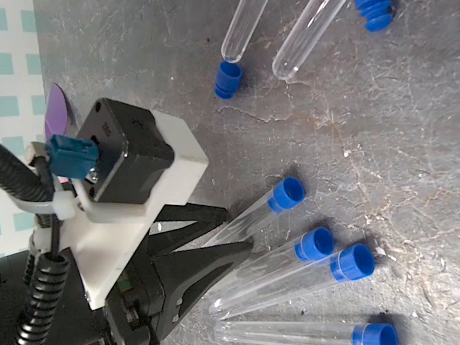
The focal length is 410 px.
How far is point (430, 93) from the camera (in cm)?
16.9
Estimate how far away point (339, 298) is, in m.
0.226
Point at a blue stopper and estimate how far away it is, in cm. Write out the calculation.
Position in the image: (376, 340)
Edge pixels: (351, 341), (397, 341)
Span in pixels = 397 - 351 = 46 px
Physical span ≈ 2.2 cm
Depth = focal length · physical span / span in pixels = 410 · 2.2 / 46 = 19.6 cm
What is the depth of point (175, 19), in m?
0.303
